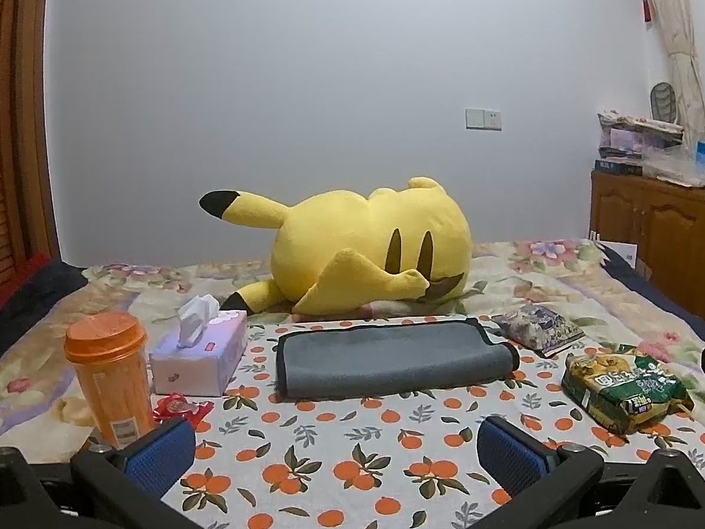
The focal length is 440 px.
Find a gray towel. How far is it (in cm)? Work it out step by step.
Location: (359, 362)
Edges: (277, 367), (516, 350)
Apparent size = sqrt((516 - 277)**2 + (367 - 350)**2) = 240 px
True size ~ 31.0 cm
Depth = focal length * true size / apparent size = 440 * 31.0 / 240 = 56.8 cm
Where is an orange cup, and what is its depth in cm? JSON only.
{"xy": [104, 346], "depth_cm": 34.7}
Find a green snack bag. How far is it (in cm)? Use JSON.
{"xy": [622, 388], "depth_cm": 41.8}
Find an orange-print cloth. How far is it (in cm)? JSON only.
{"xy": [389, 468], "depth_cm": 39.0}
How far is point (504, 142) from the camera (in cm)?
177.7
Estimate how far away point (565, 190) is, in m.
1.864
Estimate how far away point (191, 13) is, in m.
1.481
